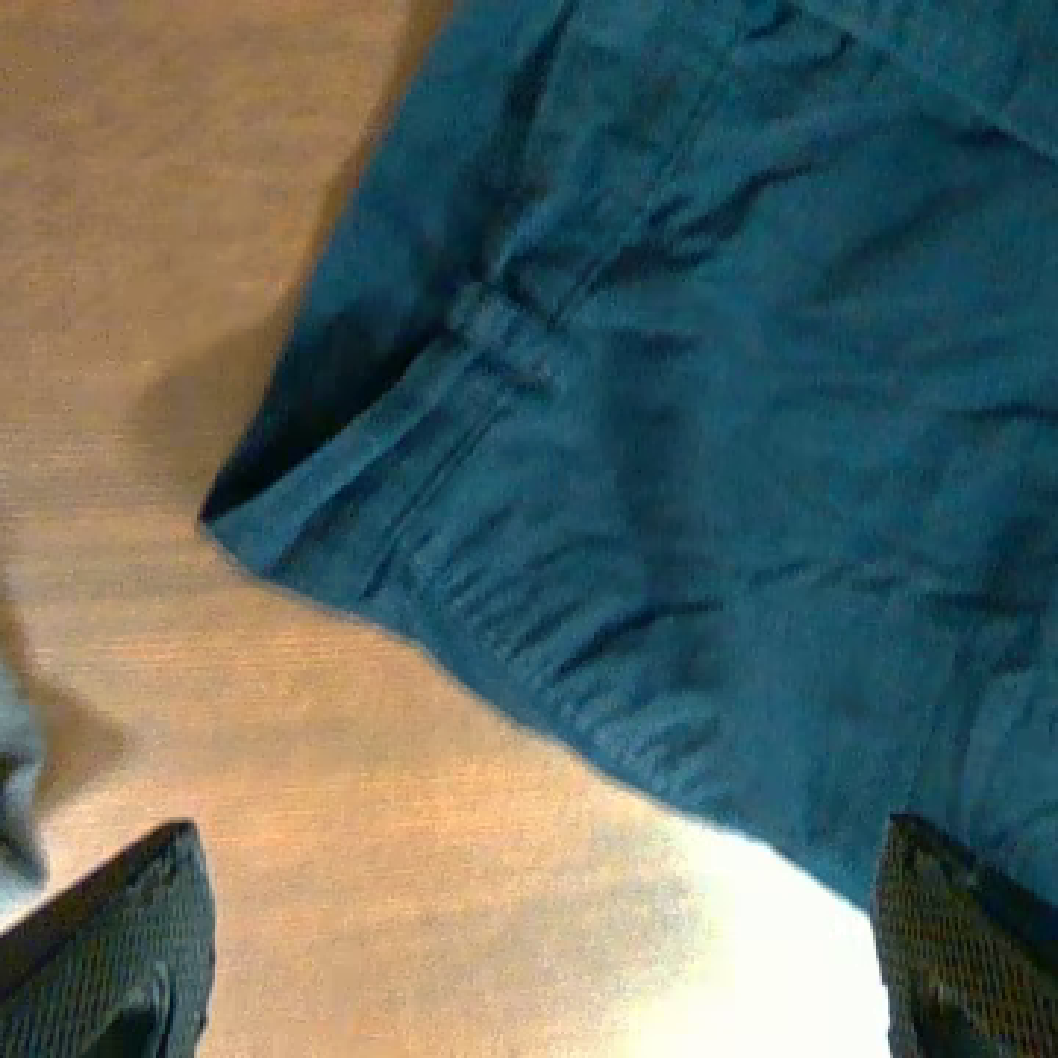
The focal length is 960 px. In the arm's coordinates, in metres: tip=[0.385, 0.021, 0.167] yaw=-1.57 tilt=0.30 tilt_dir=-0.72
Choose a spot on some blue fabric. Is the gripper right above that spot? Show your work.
Blue fabric: at (871, 424)
Spot straight below the gripper: (426, 527)
Gap right in the picture ≈ 0.126 m
Gap up in the picture ≈ 0.024 m
Picture right, in the arm's axes = (cos(yaw), sin(yaw)) = (cos(-1.57), sin(-1.57)) = (0.001, -1.000)
Picture up, in the arm's axes = (-sin(yaw), cos(yaw)) = (1.000, 0.001)
Move = gap right * picture right + gap up * picture up = 0.126 * (0.001, -1.000) + 0.024 * (1.000, 0.001) = (0.024, -0.126) m
Goal = tip + move = (0.385, 0.021) + (0.024, -0.126) = (0.409, -0.105) m
Distance to move = sqrt(0.024^2 + (-0.126)^2) = 0.128 m
Lined up (within 0.02 m)? 0.128 >= 0.02, so no
